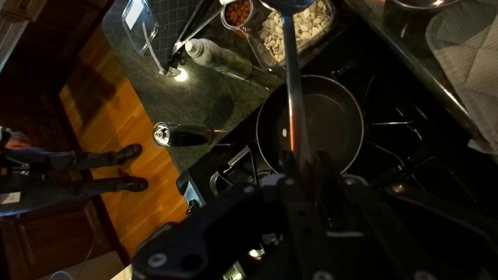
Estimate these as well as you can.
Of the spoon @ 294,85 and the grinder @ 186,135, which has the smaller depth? spoon
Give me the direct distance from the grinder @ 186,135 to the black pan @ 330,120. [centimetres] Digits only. 32.6
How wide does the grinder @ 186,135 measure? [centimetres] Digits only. 5.0
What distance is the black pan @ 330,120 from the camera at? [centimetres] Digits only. 54.0
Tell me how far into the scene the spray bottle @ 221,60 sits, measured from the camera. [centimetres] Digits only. 57.7
